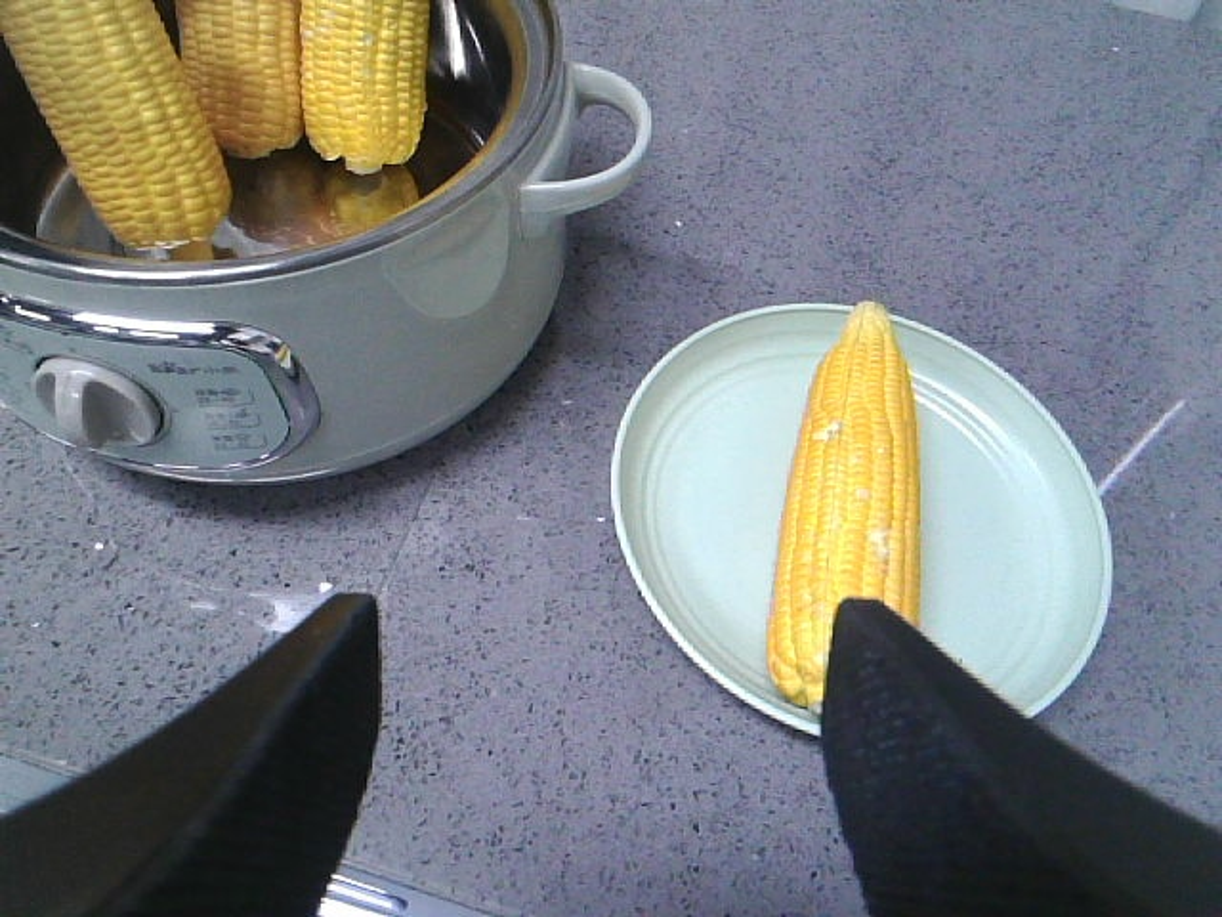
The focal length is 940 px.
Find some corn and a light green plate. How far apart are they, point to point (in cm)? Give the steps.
Corn: at (850, 520), depth ≈ 34.5 cm
Light green plate: at (1016, 545), depth ≈ 38.7 cm
Offset across the image ≈ 7.9 cm
Depth offset = 38.7 - 34.5 = 4.2 cm
Total distance = sqrt(offset across the image^2 + depth offset^2) = sqrt(7.9^2 + 4.2^2) = 8.9 cm
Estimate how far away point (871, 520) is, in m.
0.344
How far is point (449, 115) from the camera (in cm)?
42.8
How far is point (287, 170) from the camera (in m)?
0.419
